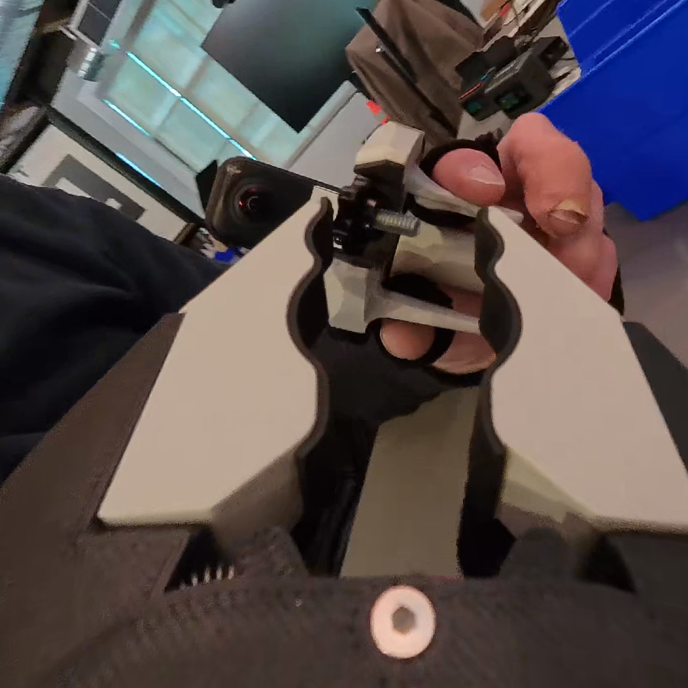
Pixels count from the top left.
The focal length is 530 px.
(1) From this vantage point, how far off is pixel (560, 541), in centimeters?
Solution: About 6.1 cm from the camera.
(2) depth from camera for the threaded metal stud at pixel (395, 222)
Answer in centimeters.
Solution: The threaded metal stud at pixel (395, 222) sits about 14.3 cm away.
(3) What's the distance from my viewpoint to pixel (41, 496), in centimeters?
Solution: Looks like 7.2 cm.
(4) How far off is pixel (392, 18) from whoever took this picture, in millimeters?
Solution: 1827 mm, roughly.
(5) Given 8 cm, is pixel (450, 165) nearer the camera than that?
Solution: No.
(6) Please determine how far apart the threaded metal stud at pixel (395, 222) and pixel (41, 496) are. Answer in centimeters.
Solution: Around 10.1 cm, point to point.
